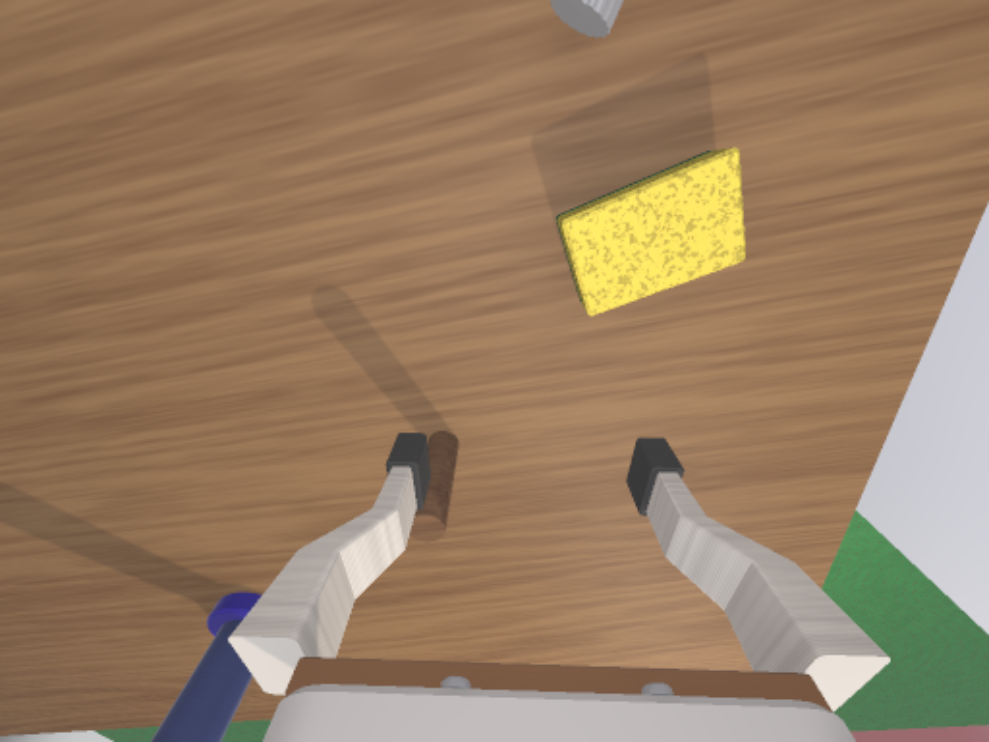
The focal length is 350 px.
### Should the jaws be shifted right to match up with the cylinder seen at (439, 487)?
No.

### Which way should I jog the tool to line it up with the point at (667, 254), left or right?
right

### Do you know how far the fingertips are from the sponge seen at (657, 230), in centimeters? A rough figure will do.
14

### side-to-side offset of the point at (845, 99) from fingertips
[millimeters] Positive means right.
161

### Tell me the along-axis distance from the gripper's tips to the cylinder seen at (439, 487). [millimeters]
74

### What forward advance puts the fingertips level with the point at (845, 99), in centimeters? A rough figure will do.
13

